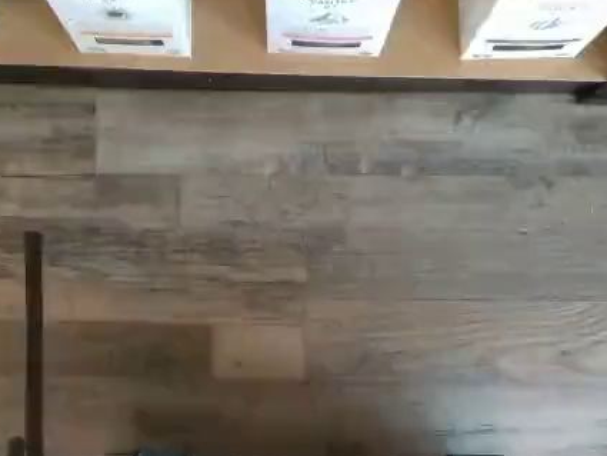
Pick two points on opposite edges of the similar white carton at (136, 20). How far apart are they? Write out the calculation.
Real span ~ 12.4 cm
Endpoints: (60, 20), (190, 20)
Span in pixels = 190 - 60 = 130 px
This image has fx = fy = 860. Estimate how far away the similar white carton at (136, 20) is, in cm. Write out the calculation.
Distance = focal length * real span / span in pixels = 860 * 12.4 / 130 = 82.0 cm
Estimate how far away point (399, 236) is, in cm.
98.8
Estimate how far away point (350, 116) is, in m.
0.99
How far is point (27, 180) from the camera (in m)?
1.00
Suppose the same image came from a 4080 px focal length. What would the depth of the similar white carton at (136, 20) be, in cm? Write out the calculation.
Distance = focal length * real span / span in pixels = 4080 * 12.4 / 130 = 389.2 cm
